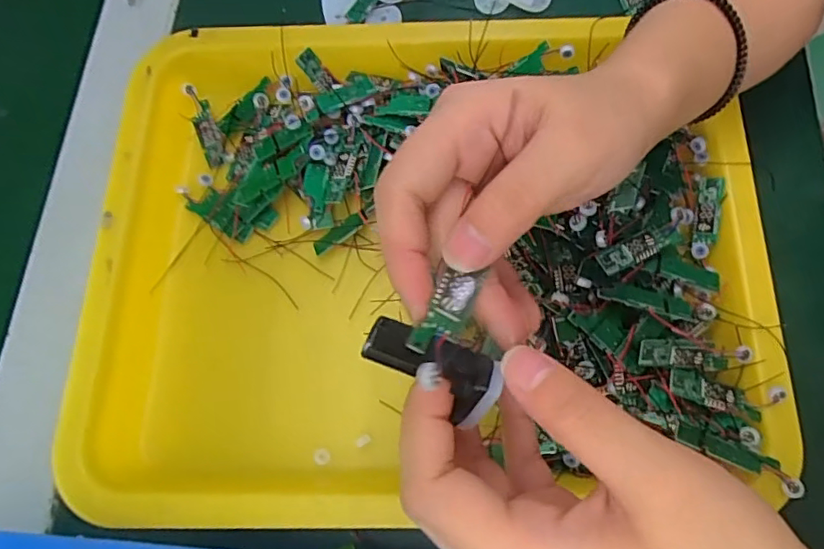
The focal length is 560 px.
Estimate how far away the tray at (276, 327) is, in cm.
28.9
